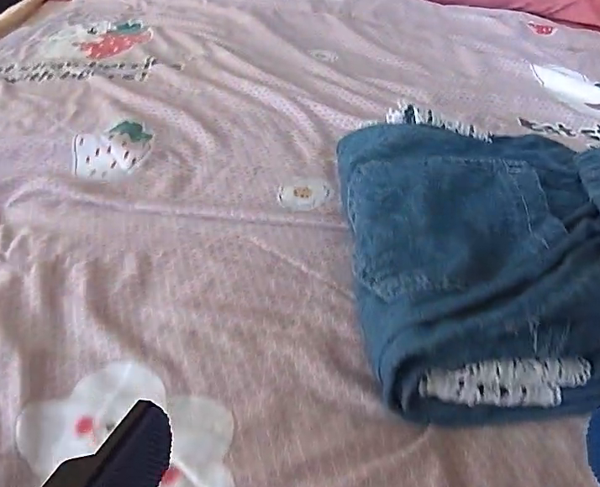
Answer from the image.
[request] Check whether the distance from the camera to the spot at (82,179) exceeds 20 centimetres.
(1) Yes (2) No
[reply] 1
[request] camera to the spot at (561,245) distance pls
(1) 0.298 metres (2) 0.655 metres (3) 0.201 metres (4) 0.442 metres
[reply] 3
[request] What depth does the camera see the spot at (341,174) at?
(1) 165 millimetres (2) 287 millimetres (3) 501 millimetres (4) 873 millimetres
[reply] 2
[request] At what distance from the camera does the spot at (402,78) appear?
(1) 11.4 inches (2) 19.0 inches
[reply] 2
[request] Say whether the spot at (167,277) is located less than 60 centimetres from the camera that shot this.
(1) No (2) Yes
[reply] 2
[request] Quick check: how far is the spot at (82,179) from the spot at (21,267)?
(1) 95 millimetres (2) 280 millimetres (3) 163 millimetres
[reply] 1
